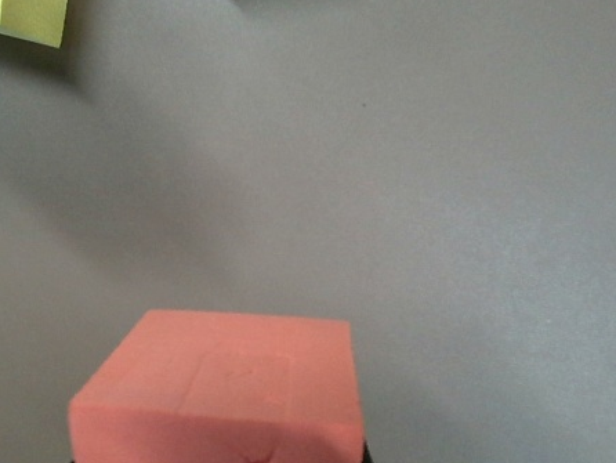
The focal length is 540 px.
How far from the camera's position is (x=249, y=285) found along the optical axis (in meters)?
0.320

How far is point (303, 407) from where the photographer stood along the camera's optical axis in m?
0.112

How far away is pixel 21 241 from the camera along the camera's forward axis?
0.315 metres

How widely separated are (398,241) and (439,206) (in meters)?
0.030

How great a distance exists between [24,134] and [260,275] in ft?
0.533

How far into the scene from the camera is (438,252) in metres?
0.317

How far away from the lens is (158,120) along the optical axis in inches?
12.00

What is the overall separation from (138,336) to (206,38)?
0.206m

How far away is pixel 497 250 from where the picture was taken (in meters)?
0.317

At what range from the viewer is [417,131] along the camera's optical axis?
30.6 cm

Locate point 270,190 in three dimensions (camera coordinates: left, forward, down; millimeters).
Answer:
(22, 311, -24)

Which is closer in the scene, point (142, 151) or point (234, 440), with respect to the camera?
point (234, 440)

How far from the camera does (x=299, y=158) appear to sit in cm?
30.8

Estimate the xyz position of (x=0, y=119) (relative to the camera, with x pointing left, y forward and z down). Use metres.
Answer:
(0.181, 0.304, -0.066)

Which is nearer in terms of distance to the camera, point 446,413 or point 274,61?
point 274,61

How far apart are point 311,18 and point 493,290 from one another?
18.6 cm

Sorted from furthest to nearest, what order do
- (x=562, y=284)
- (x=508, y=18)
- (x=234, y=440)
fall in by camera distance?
(x=562, y=284) > (x=508, y=18) > (x=234, y=440)
